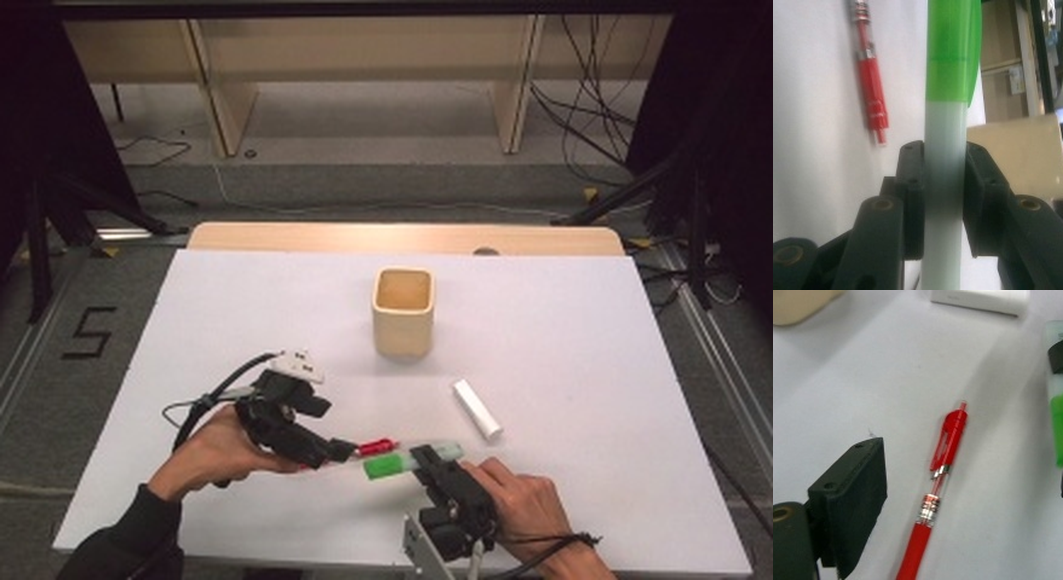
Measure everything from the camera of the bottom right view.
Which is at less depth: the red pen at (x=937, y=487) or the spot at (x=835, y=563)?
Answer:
the spot at (x=835, y=563)
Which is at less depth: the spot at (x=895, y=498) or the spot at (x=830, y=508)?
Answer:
the spot at (x=830, y=508)
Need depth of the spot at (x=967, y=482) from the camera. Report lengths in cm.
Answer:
18.6 centimetres
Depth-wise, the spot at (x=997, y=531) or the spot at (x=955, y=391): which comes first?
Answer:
the spot at (x=997, y=531)
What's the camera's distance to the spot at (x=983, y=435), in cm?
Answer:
20.0 centimetres
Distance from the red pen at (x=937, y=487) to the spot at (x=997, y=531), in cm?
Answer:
5.2 centimetres
